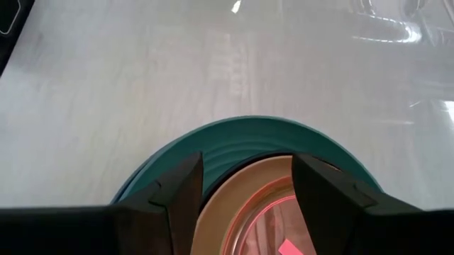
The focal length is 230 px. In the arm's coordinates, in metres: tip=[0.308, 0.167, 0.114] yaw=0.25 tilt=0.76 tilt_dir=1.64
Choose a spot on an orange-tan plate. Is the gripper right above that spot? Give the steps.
Orange-tan plate: at (237, 198)
Going straight down, the gripper lands at: (223, 189)
Offset right in the image: about 0.013 m
Offset up in the image: about -0.006 m
Image right, in the arm's axes = (cos(yaw), sin(yaw)) = (cos(0.25), sin(0.25)) = (0.969, 0.247)
Image up, in the arm's axes = (-sin(yaw), cos(yaw)) = (-0.247, 0.969)
Move = offset right * image right + offset up * image up = 0.013 * (0.969, 0.247) + (-0.006) * (-0.247, 0.969) = (0.014, -0.003) m
New position = tip + move = (0.308, 0.167) + (0.014, -0.003) = (0.322, 0.164) m
Length of the move = sqrt(0.014^2 + (-0.003)^2) = 0.014 m
Lined up (within 0.02 m)? 0.014 < 0.02, so yes
